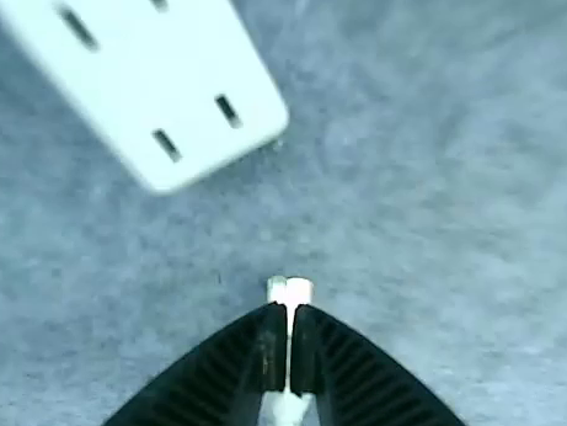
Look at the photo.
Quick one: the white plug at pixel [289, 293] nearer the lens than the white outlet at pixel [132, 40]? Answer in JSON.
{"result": false}
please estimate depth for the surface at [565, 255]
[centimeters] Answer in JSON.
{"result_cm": 14.5}
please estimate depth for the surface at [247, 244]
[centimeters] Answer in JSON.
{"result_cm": 14.1}
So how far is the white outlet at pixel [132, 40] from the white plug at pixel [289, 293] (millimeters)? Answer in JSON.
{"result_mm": 86}
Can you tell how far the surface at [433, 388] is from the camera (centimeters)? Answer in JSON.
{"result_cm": 18.9}
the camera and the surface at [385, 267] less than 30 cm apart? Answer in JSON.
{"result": true}
